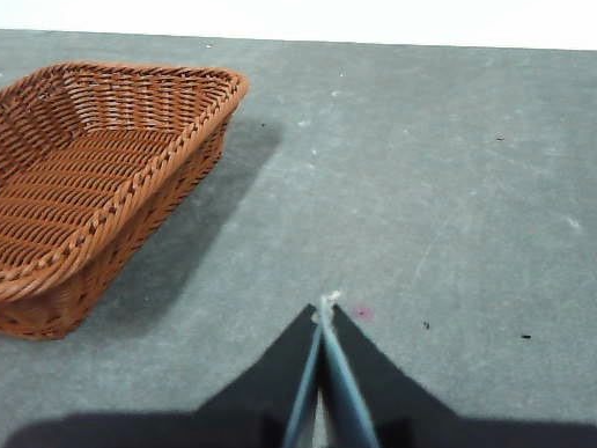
Pixel (x=565, y=320) has a depth from the camera of 28.3 centimeters.
The estimated depth of pixel (x=138, y=66) from the camera is 46.3 centimeters.
Going straight from pixel (x=528, y=344) to pixel (x=274, y=226) covers 18.0 centimeters.
The camera sees pixel (x=105, y=34) at a depth of 78.1 centimeters.
Pixel (x=368, y=443) has a depth from the camera of 7.9 centimeters.
Checking pixel (x=274, y=226) against pixel (x=528, y=344), the one with less depth is pixel (x=528, y=344).
Pixel (x=359, y=355) has a depth from the camera of 10.0 centimeters.
